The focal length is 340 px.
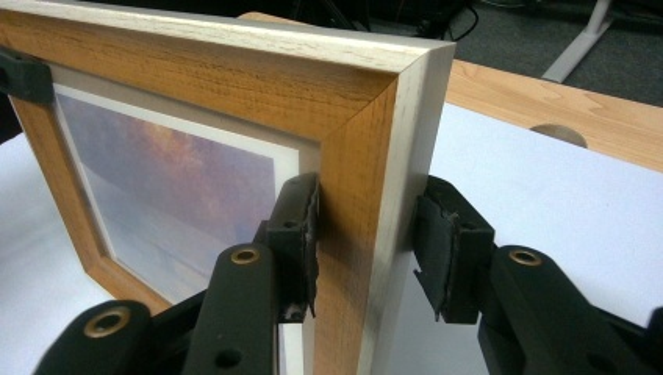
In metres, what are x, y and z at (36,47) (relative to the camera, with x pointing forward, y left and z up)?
(0.172, 0.150, 0.071)

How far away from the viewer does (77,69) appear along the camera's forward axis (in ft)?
0.551

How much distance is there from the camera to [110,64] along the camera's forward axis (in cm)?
14.1

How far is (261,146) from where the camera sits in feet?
0.355

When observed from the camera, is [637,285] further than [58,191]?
No

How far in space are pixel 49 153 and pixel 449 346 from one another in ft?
0.904

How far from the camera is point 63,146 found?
0.209 m

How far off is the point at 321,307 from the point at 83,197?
0.201 metres

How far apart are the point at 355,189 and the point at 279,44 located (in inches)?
1.57

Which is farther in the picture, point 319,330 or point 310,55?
point 319,330

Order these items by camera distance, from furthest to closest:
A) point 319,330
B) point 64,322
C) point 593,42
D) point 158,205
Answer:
point 593,42 > point 64,322 > point 158,205 > point 319,330

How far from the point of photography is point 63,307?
0.882 ft

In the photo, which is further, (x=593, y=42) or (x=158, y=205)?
(x=593, y=42)

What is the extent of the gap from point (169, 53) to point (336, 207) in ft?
0.240

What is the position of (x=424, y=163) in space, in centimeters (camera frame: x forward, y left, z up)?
(8.7, -2.4, 0.6)

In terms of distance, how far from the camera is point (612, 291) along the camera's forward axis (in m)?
0.200

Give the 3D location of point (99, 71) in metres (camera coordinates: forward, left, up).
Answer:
(0.151, 0.104, 0.052)

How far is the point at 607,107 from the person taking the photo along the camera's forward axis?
12.44 inches

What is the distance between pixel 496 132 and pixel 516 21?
1514mm

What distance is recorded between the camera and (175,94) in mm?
121

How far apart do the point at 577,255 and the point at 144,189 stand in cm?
26.5

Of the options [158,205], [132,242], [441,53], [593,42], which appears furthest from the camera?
[593,42]

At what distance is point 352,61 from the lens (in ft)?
0.241
